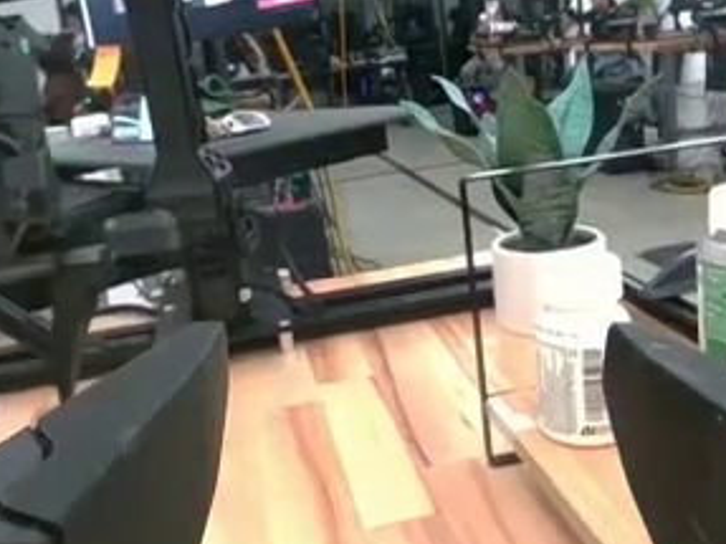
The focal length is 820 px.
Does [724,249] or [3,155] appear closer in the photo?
[3,155]

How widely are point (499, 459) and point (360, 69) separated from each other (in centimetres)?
468.8

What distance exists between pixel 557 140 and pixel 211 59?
0.761 meters

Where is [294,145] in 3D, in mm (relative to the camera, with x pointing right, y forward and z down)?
(-96, 1136, -179)

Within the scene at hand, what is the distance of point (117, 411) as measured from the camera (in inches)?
3.04

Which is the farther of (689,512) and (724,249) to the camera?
(724,249)

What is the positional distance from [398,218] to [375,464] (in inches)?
127.70

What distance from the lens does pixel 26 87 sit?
0.410m

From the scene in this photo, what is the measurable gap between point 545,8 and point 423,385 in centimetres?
479.1

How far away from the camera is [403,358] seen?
0.687 m

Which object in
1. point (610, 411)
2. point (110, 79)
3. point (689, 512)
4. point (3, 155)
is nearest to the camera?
point (689, 512)

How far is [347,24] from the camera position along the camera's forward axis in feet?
16.184

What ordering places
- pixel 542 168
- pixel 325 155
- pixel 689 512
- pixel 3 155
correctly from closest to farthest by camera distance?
1. pixel 689 512
2. pixel 3 155
3. pixel 542 168
4. pixel 325 155

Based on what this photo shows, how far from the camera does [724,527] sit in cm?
8.1

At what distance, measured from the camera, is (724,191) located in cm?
44.0

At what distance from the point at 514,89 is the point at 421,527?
13.22 inches

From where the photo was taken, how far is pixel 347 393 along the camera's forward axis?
2.090 feet

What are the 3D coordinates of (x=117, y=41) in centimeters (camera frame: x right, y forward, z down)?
(-43.7, 141.7, -41.1)

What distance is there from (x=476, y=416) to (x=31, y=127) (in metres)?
0.346

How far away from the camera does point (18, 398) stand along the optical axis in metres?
0.702

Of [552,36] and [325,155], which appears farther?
[552,36]

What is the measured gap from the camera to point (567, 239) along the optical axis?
2.310 ft

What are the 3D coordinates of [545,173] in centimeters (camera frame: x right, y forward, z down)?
(14.6, 65.4, -8.0)
